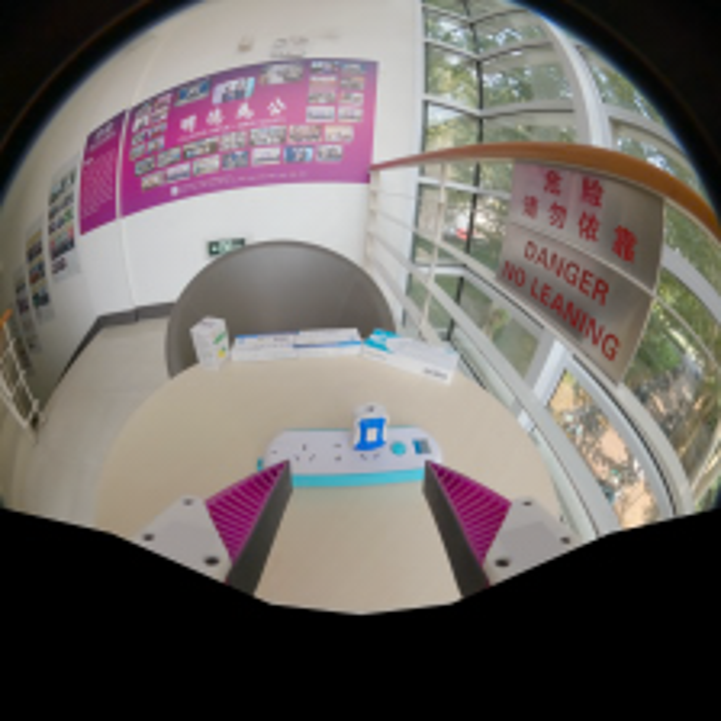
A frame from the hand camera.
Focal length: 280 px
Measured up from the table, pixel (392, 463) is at 3.0 centimetres.
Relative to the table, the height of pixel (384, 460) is 3.0 centimetres.
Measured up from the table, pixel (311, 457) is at 2.8 centimetres.
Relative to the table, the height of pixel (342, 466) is 2.9 centimetres.
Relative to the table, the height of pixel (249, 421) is 0.0 centimetres.
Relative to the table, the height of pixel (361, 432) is 6.2 centimetres.
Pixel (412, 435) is 2.9 centimetres above the table.
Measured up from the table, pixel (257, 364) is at 0.0 centimetres.
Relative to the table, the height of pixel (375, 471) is 2.8 centimetres.
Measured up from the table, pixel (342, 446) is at 2.8 centimetres.
